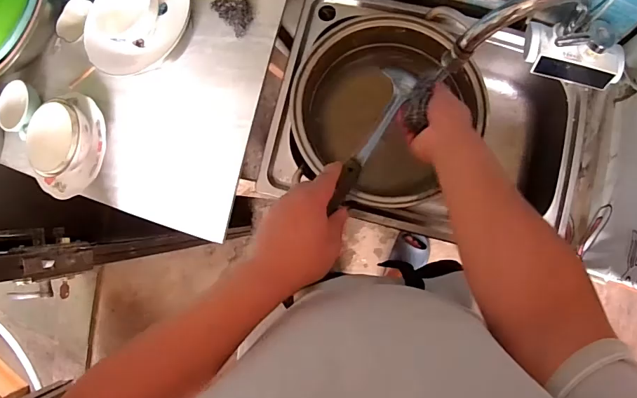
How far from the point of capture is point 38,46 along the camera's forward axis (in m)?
0.700

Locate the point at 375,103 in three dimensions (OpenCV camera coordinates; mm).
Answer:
(100, -164, 728)

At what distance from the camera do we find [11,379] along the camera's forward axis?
5.128ft

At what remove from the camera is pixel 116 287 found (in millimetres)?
1561

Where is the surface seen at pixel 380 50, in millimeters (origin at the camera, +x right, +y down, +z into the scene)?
(113, -263, 734)

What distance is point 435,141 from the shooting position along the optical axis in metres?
0.489

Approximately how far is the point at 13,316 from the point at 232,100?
1725 millimetres

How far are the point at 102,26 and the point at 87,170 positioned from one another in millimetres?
268

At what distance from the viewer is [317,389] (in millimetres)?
269

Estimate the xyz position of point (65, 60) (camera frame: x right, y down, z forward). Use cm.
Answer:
(-52.7, -28.6, 75.6)

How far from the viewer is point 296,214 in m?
0.417

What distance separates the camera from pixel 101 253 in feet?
2.210

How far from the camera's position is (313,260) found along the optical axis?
0.402m

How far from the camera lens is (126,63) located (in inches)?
24.35

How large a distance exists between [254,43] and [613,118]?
24.82 inches

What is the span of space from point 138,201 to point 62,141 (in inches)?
6.78
